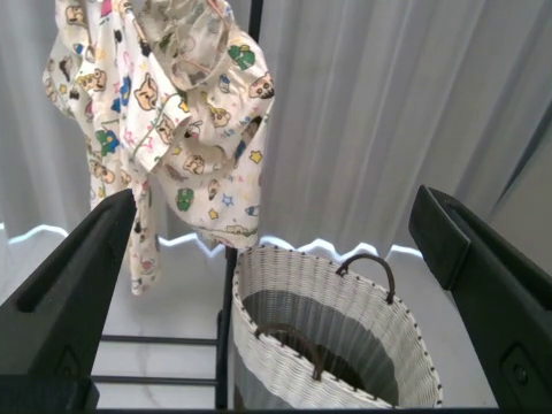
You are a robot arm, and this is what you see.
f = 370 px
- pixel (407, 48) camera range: 1.25 m
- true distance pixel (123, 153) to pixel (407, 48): 1.04 m
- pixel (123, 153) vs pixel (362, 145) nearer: Pixel (123, 153)
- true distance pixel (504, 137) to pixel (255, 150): 1.27 m
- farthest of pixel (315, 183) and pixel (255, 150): Pixel (315, 183)
